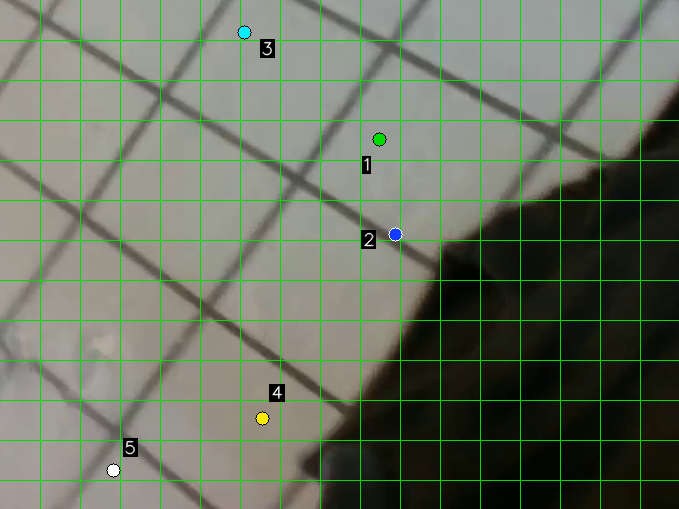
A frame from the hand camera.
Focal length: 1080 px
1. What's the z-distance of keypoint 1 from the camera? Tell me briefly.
About 25.4 centimeters.
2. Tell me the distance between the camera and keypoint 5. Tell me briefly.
Roughly 26.4 centimeters from the viewpoint.
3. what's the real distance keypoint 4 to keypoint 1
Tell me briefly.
About 7.1 centimeters, straight-line.
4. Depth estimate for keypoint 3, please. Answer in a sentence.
It's 26.8 centimeters away.
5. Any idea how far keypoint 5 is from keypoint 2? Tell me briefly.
Around 9.1 centimeters.
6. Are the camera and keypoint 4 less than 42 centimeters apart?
yes
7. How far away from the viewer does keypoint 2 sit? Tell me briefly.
24.9 centimeters.
